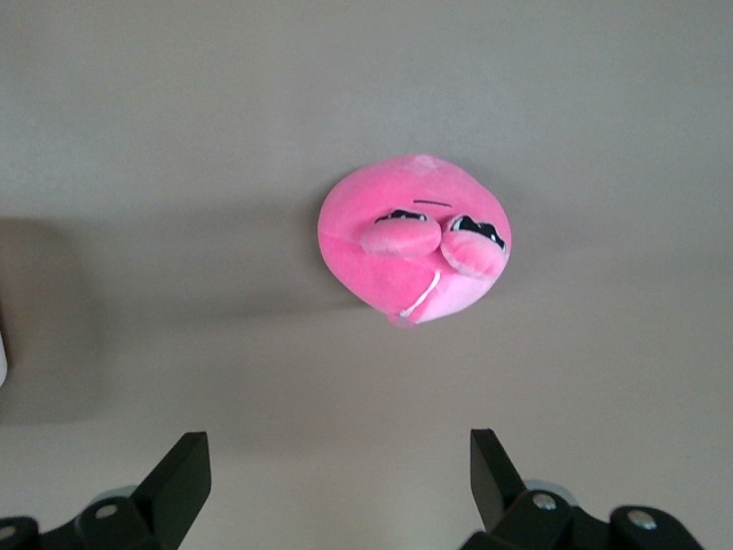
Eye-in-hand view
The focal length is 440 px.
Question: Find the distance between point (296, 478) and the camera. (Unit: cm) Format: JSON
Answer: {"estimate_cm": 58.6}

Question: What is the distance between the camera and point (628, 439)? (Unit: cm) Format: JSON
Answer: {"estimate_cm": 58.7}

Question: distance camera point (606, 306)
(Unit: cm) Format: JSON
Answer: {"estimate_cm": 53.9}

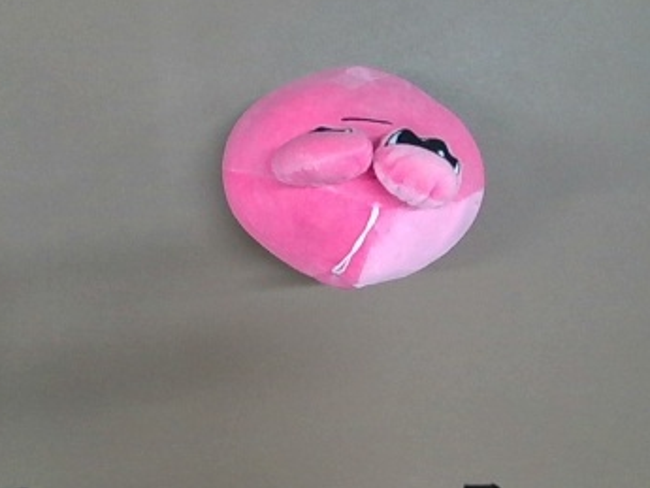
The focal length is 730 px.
Question: Find the distance between point (10, 142) and the camera. (Unit: cm) Format: JSON
Answer: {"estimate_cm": 59.7}

Question: What is the distance between the camera and point (500, 217)? (Unit: cm) Format: JSON
Answer: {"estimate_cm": 62.0}

Question: distance camera point (455, 66)
(Unit: cm) Format: JSON
Answer: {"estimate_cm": 60.1}

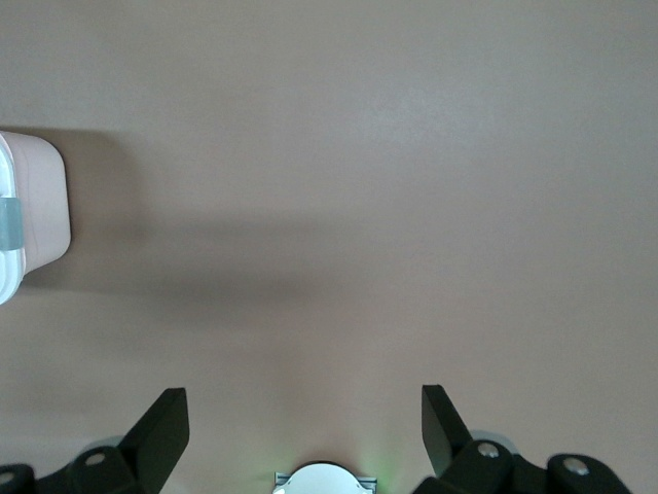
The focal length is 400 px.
Question: Find the distance between point (477, 93) and the camera. (Unit: cm) Format: JSON
Answer: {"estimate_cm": 57.4}

Question: What is the distance between the camera and point (434, 148)? (Unit: cm) Format: JSON
Answer: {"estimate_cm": 59.4}

Question: distance camera point (606, 316)
(Unit: cm) Format: JSON
Answer: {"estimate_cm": 64.0}

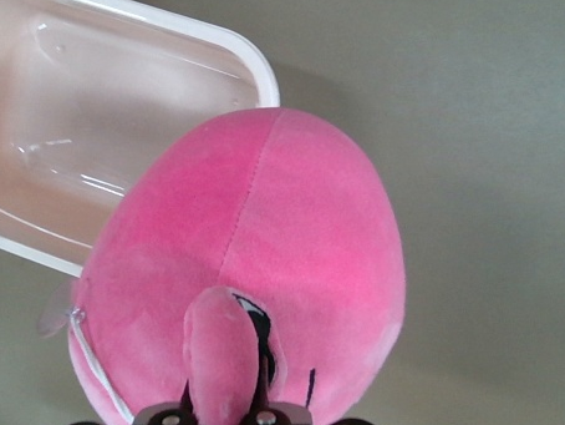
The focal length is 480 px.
Question: Find the distance between point (84, 414) and the camera. (Unit: cm) Format: JSON
Answer: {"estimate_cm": 63.1}

Question: What is the distance between the camera and point (194, 44)? (Unit: cm) Format: JSON
Answer: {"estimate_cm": 48.6}

Question: distance camera point (183, 140)
(Unit: cm) Format: JSON
Answer: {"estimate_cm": 21.6}

